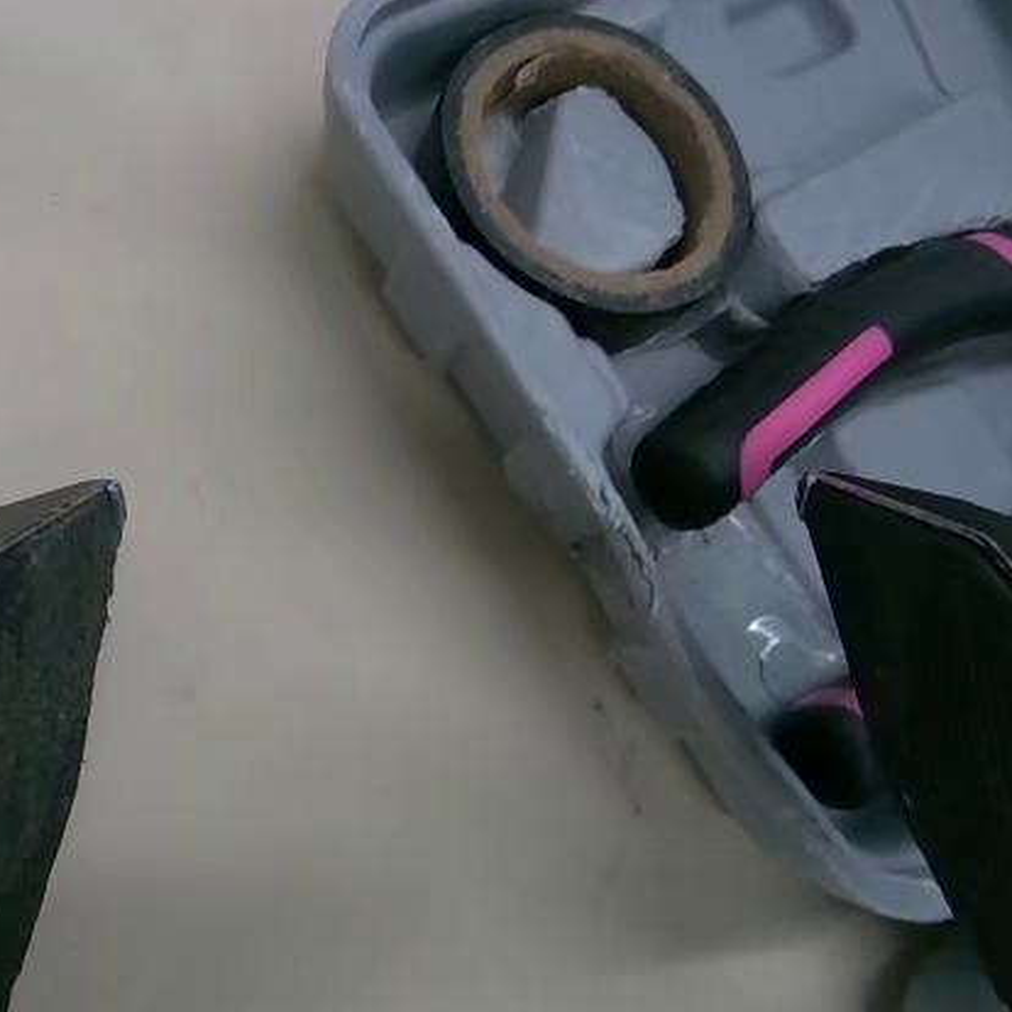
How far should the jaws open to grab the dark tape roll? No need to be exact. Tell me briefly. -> 0.04 m wide.
